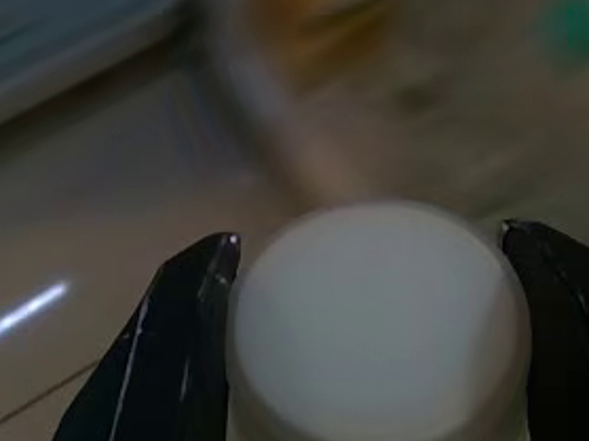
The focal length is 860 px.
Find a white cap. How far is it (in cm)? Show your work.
Pixel: (378, 336)
Opposite edges: (229, 366), (526, 366)
Size in pixels = 526 - 229 = 297 px
Real size ≈ 3.2 cm
Distance = focal length * real size / size in pixels = 860 * 3.2 / 297 = 9.3 cm
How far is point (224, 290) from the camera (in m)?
0.098
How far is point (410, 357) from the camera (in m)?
0.092
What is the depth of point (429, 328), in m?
0.093
